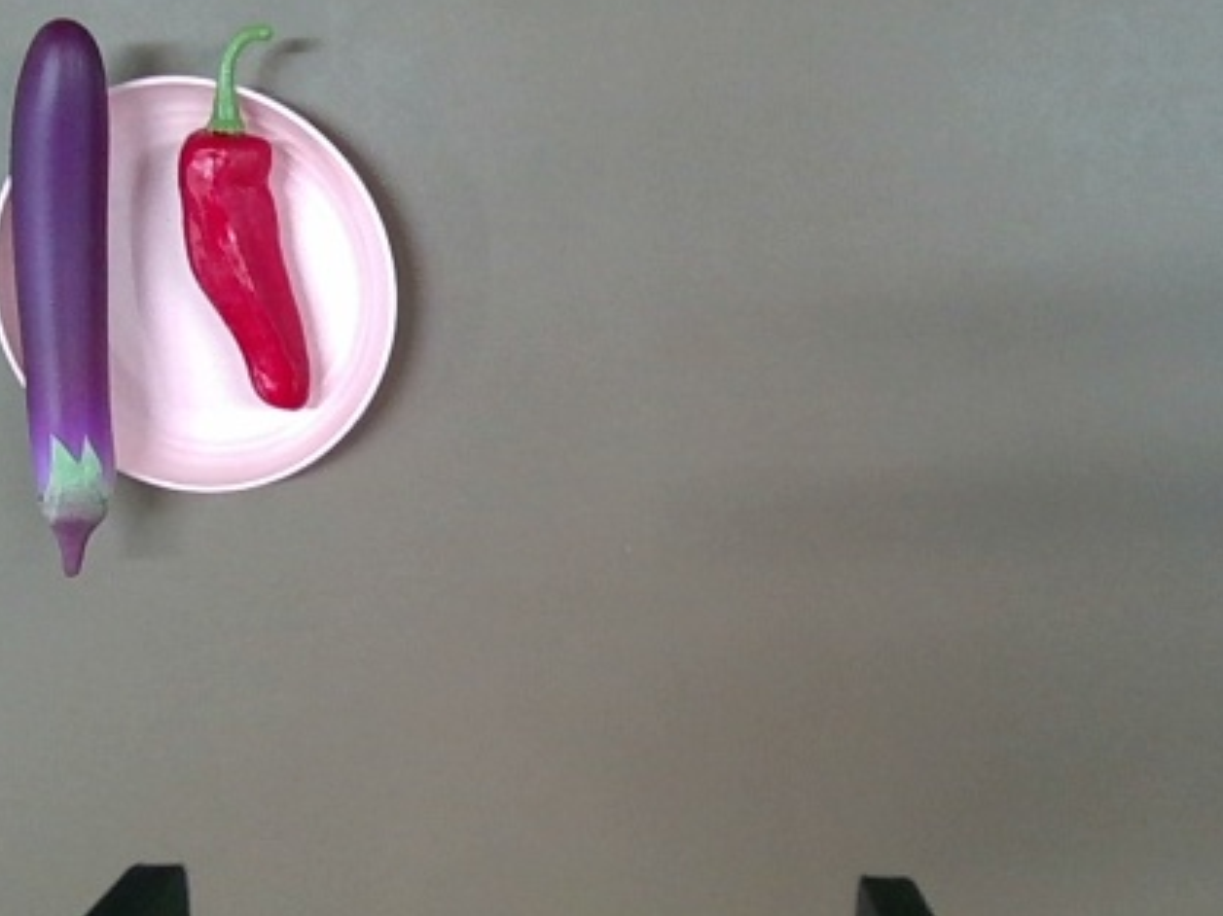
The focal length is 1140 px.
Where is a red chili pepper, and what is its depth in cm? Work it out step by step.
Location: (232, 226)
Edges: (219, 69), (257, 393)
Apparent span = √((257 - 219)² + (393 - 69)²) = 326 px
Real span ≈ 15.0 cm
Distance = focal length × real span / apparent span = 1140 × 15.0 / 326 = 52.5 cm
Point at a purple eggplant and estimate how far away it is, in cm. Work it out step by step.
Location: (56, 129)
Edges: (57, 21), (66, 573)
Apparent span = √((66 - 57)² + (573 - 21)²) = 552 px
Real span ≈ 25.2 cm
Distance = focal length × real span / apparent span = 1140 × 25.2 / 552 = 52.0 cm
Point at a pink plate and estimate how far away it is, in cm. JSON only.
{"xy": [194, 430], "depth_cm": 57.7}
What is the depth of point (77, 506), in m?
0.536
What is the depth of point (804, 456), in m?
0.590
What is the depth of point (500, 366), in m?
0.578
